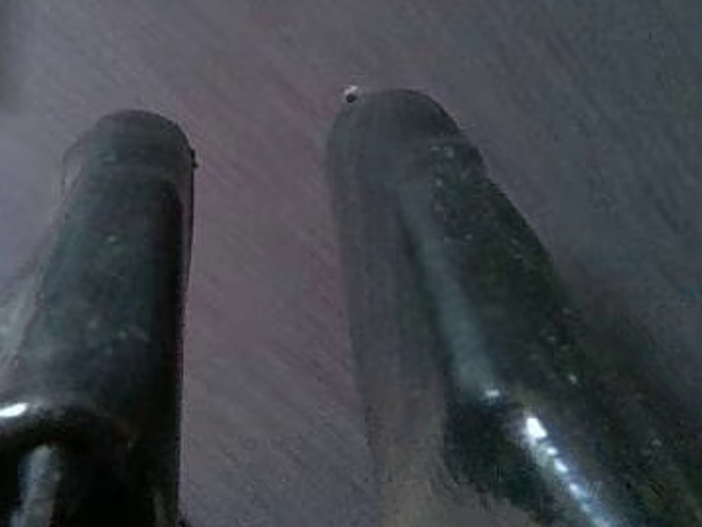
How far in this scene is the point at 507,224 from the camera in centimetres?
7.1

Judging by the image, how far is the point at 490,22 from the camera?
0.146 meters

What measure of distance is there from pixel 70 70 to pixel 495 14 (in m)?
0.127

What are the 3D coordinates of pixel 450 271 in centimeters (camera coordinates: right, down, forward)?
(0.8, 0.1, 6.5)

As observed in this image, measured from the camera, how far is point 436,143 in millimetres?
79

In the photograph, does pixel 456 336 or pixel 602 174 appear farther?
pixel 602 174

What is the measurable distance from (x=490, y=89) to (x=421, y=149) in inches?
3.05

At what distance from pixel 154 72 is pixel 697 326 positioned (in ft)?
0.436

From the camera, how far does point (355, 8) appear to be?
6.25 inches

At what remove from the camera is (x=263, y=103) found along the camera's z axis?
0.591 ft

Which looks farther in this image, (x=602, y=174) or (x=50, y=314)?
(x=602, y=174)

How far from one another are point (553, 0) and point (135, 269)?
0.339 ft

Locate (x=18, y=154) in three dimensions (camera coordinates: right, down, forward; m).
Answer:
(-0.107, -0.035, 0.242)

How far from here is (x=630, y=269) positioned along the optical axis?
5.88 inches

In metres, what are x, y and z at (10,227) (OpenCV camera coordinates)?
(-0.117, -0.012, 0.258)

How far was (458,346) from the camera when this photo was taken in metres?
0.062

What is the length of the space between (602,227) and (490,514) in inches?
3.81

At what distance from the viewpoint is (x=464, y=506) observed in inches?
2.50

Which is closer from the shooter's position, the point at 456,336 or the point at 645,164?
the point at 456,336

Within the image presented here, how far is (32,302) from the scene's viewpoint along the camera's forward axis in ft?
0.194

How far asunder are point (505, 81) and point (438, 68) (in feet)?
0.045
